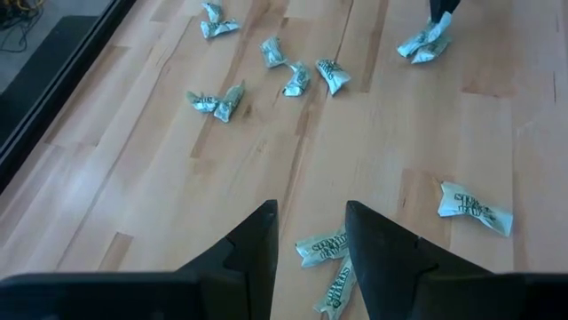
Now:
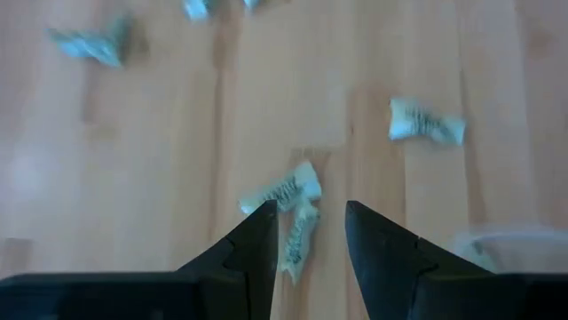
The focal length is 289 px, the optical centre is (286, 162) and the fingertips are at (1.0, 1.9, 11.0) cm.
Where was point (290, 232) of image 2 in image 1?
[334, 280]
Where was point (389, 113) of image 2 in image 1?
[440, 193]
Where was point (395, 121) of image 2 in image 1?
[445, 200]
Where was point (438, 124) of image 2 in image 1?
[487, 209]
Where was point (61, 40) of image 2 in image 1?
[195, 99]
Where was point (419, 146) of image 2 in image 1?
[466, 226]
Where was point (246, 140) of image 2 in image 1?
[311, 194]
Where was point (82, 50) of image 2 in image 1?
[206, 108]
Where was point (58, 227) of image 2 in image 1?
[153, 231]
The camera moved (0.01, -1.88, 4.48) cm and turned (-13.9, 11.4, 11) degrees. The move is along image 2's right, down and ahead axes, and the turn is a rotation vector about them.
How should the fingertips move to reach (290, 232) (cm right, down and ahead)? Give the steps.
Match in image 1: (334, 280)
Lens distortion: small
Without the rotation = (334, 280) rotated by (13.9, -11.4, -11) degrees = (288, 198)
Parallax in y = 198 - 232 = -34 px
Pixels from centre = 198 - 162 = 36 px
Depth = (focal length * move down - pixels from centre * move ahead) / parallax = (289 * (-1.88) - 36 * 4.48) / (-34) = (-543.32 - 161.28) / (-34) = -704.6 / (-34) = 20.7 cm
Right of the camera = (x - centre x) * depth / focal length = (290 - 286) * 20.7 / 289 = 0.3 cm
Down from the camera = (y - centre y) * depth / focal length = (232 - 162) * 20.7 / 289 = 5.0 cm
Offset = (right, down, depth) - fingertips = (0.3, 5.0, 20.7) - (1.0, 1.9, 11.0) = (-0.7, 3.1, 9.7) cm
Would closing now pinch that exact spot? no
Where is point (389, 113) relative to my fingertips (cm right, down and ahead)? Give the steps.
Match in image 1: (440, 193)
Lens distortion: small, but the point shifts too little to triangulate reliably
Estimated depth: about 21.8 cm
Right of the camera = (x - centre x) * depth / focal length = (389 - 286) * 21.8 / 289 = 7.8 cm
Down from the camera = (y - centre y) * depth / focal length = (113 - 162) * 21.8 / 289 = -3.7 cm
Offset = (right, down, depth) - fingertips = (7.8, -3.7, 21.8) - (1.0, 1.9, 11.0) = (6.8, -5.6, 10.8) cm
Would closing now pinch that exact spot? no
